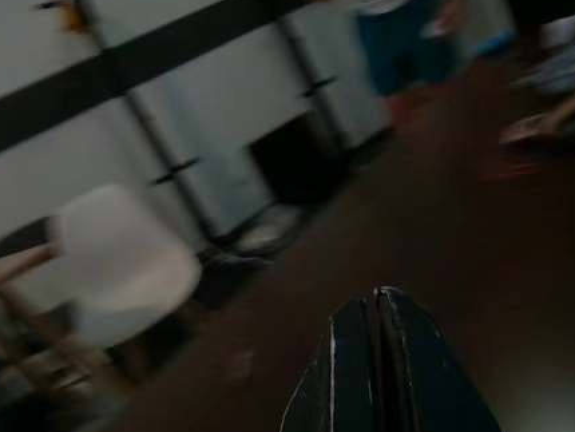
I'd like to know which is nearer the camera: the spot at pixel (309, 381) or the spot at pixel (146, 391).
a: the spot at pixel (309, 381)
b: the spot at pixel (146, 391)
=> a
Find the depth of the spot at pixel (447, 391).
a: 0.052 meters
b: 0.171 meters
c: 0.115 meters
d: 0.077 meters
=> d
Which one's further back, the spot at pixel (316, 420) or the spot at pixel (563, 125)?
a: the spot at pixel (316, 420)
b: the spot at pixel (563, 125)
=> b
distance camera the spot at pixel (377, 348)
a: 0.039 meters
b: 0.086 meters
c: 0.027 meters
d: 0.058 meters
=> b
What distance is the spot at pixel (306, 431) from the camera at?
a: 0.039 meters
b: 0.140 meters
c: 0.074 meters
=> c
